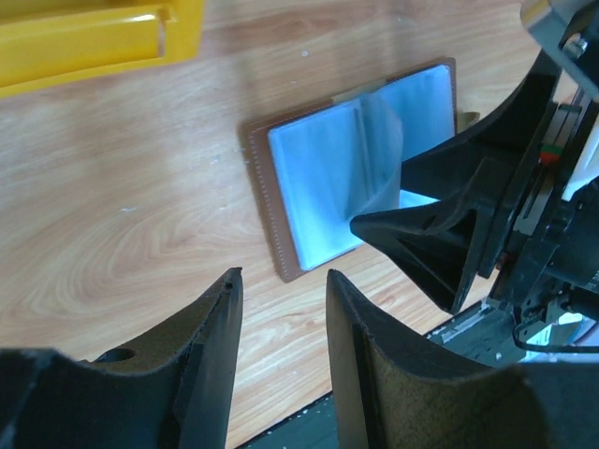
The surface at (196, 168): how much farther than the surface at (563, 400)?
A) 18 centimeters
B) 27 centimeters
A) 18 centimeters
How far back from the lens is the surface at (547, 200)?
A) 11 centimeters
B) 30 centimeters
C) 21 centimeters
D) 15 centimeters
D) 15 centimeters
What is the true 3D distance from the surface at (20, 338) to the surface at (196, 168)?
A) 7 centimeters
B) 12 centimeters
B) 12 centimeters
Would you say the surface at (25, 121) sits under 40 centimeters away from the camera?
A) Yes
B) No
A) Yes
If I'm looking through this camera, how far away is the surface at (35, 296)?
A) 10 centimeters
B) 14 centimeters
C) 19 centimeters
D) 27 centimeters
C) 19 centimeters
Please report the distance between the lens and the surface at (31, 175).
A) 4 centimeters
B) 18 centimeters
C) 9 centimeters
B) 18 centimeters
